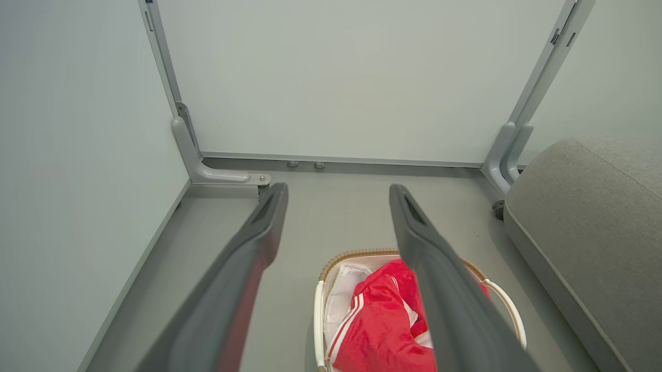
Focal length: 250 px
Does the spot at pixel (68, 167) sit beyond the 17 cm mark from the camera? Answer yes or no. yes
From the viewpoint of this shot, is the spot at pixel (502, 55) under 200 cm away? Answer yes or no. yes
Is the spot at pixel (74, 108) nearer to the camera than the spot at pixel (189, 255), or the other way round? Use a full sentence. Of the two, the spot at pixel (189, 255) and the spot at pixel (74, 108), the one nearest the camera is the spot at pixel (74, 108).
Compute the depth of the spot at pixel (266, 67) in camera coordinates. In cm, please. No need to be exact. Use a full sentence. The range from the camera to the spot at pixel (266, 67) is 68 cm.
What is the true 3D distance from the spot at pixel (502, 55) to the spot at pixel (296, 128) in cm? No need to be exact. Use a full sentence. The distance of the spot at pixel (502, 55) from the spot at pixel (296, 128) is about 62 cm.
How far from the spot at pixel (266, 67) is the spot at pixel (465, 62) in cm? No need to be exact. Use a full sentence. As the crow flies, the spot at pixel (465, 62) to the spot at pixel (266, 67) is 55 cm.
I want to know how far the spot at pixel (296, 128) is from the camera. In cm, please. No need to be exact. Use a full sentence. Measured from the camera, the spot at pixel (296, 128) is 80 cm away.
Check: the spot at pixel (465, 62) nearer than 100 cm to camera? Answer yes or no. yes
